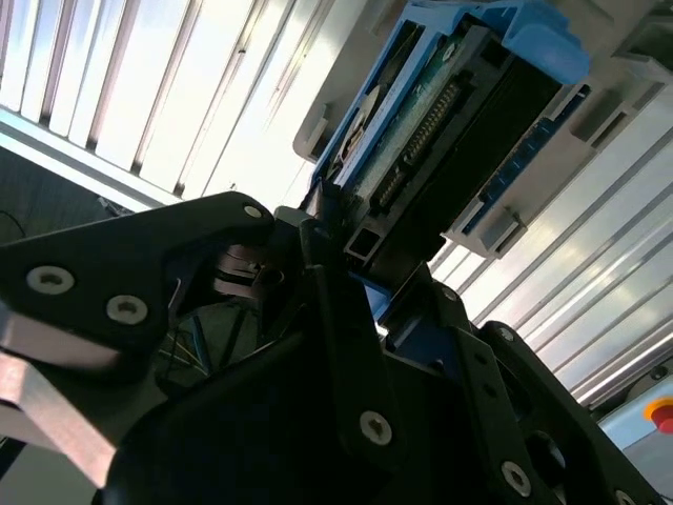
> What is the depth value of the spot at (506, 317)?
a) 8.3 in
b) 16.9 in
b
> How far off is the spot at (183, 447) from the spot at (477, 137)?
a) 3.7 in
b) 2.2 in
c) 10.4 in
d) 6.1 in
a
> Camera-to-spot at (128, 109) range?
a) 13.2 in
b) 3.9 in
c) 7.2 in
a
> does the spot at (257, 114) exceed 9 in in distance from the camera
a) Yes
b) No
a
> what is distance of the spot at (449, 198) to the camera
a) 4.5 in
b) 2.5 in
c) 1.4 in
a
